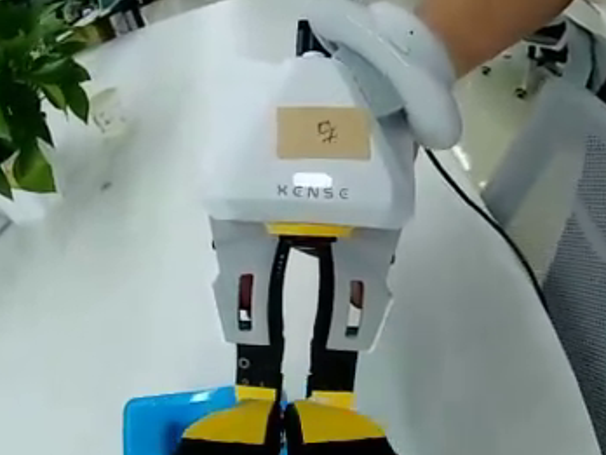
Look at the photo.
Of the leafy potted plant and the tan label, which lies nearer to the camera?
=> The tan label.
Next: overall length of the tan label. (Unit: inches)
=> 1.0 inches.
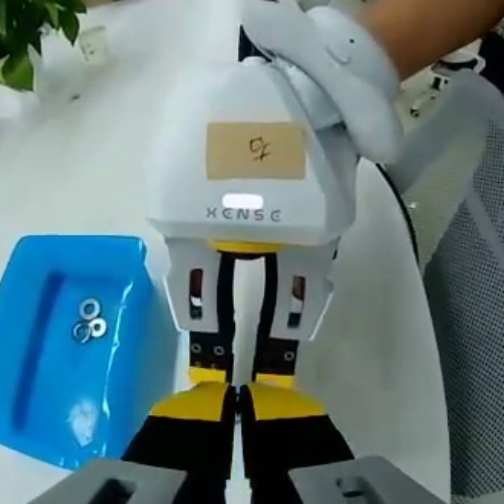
Of the blue tray and the tan label, which lies nearer to the camera?
=> The tan label.
